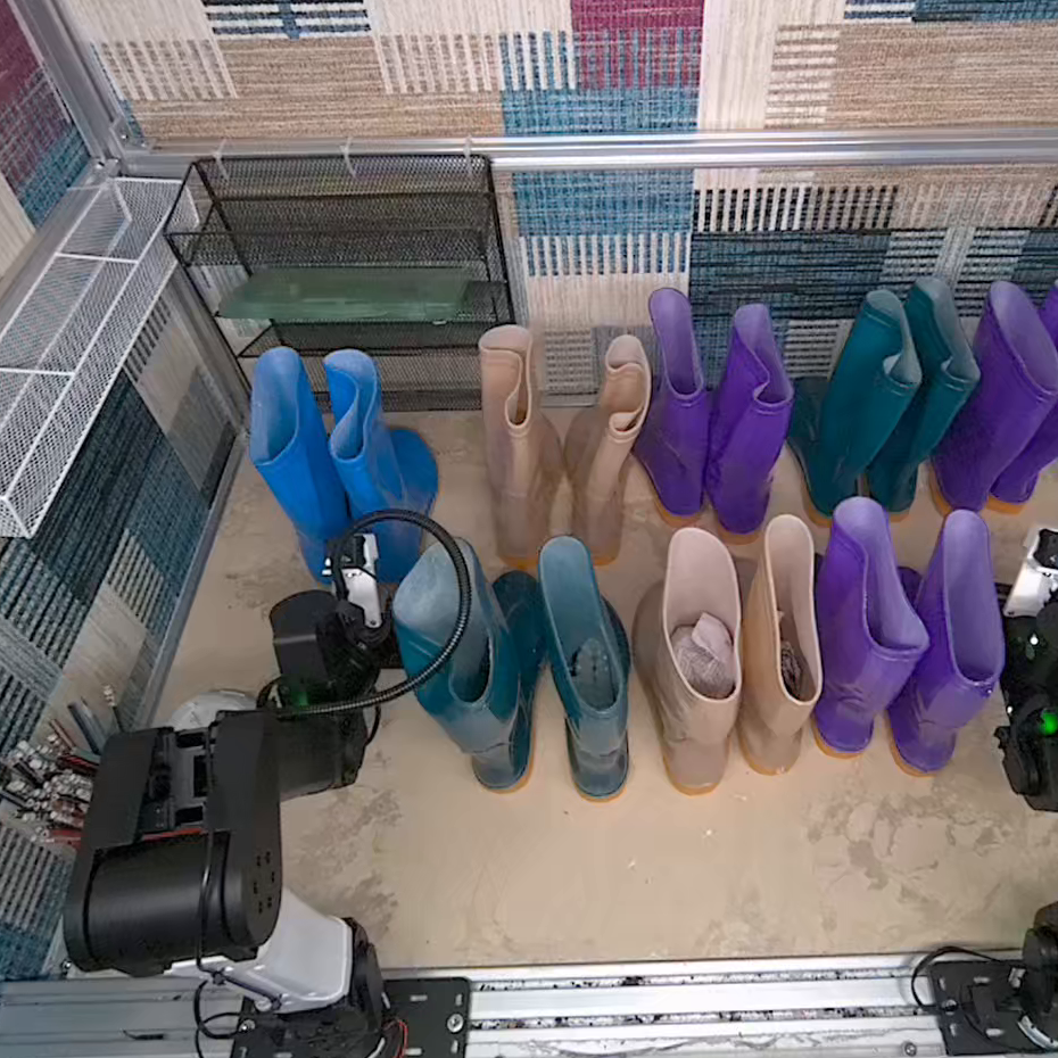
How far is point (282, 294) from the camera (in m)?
0.996
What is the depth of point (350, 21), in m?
0.857
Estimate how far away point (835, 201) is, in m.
1.045
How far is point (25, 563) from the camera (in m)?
0.818
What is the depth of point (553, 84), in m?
0.921
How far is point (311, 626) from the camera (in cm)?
72.6
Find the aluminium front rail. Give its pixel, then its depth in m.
(811, 1048), 0.739 m
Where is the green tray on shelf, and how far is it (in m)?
(273, 294), 0.997 m
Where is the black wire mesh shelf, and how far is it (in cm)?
(403, 262), 109.6 cm
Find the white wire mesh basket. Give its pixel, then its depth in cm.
(16, 423), 74.2 cm
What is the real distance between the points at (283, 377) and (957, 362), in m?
0.714
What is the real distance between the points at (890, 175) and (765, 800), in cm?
71.9
